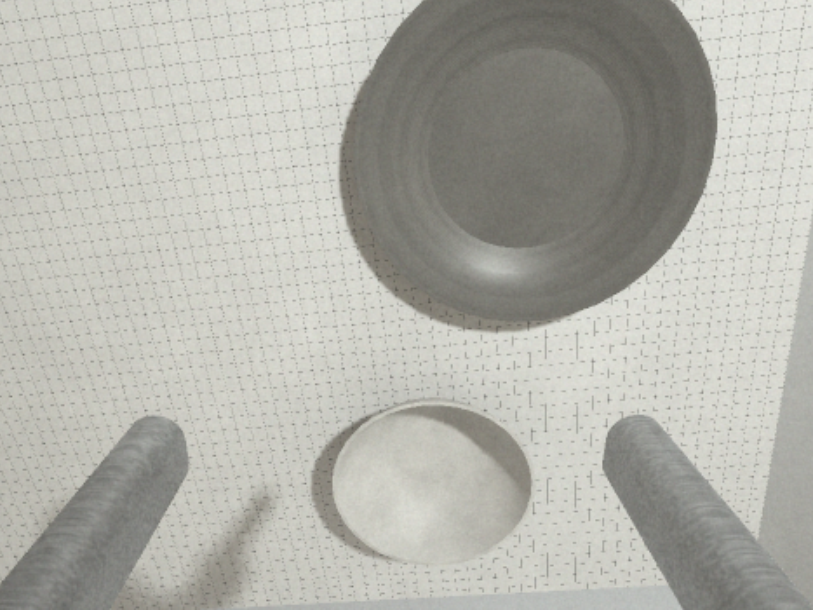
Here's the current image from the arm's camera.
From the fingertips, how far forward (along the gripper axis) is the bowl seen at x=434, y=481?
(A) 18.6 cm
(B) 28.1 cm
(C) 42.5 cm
B
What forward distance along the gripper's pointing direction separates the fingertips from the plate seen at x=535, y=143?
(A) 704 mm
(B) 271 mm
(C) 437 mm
B
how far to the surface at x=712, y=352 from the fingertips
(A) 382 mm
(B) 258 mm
A
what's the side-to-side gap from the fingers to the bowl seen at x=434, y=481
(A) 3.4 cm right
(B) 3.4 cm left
A
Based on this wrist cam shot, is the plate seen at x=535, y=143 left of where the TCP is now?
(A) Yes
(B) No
B
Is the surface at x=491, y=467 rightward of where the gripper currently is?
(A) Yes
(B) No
A
